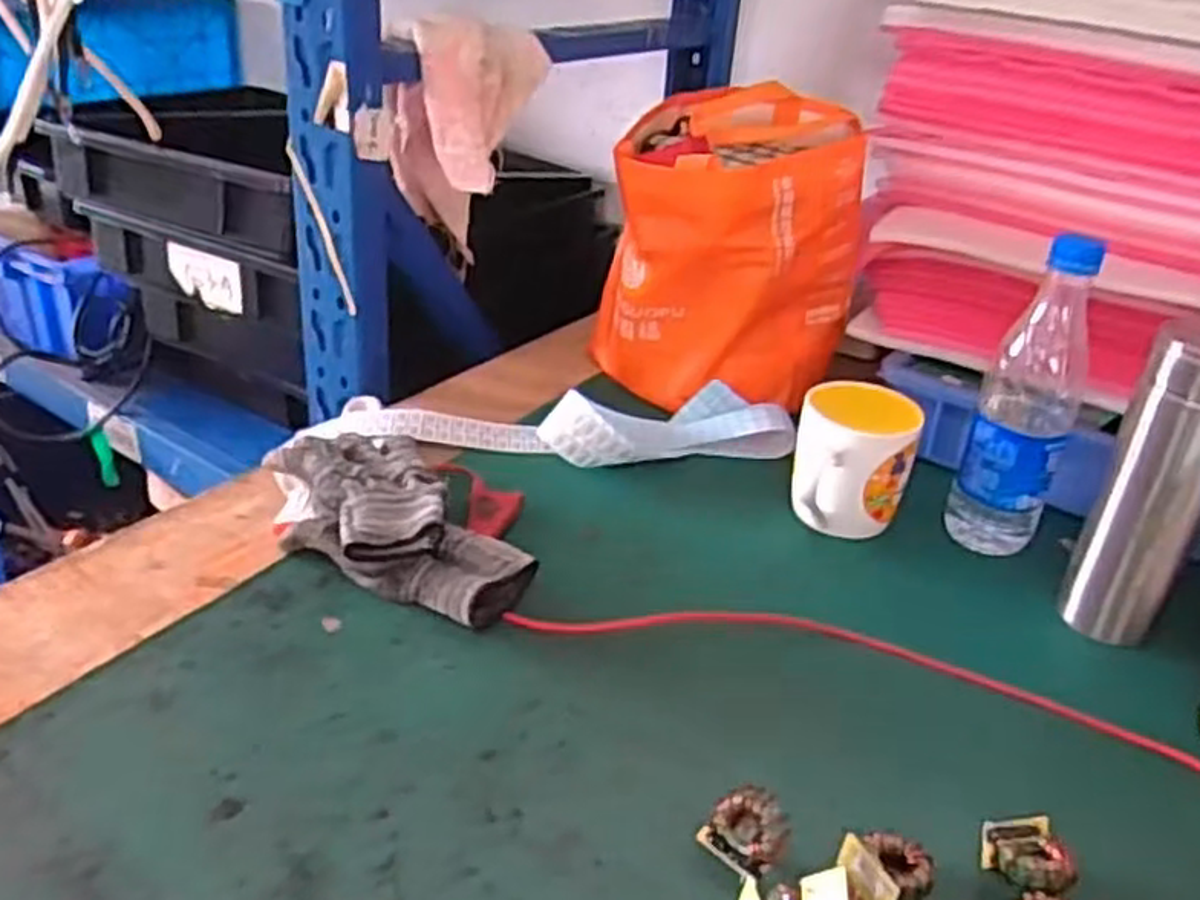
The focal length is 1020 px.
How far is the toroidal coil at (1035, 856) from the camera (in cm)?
49.2
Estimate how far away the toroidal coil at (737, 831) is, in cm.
48.5
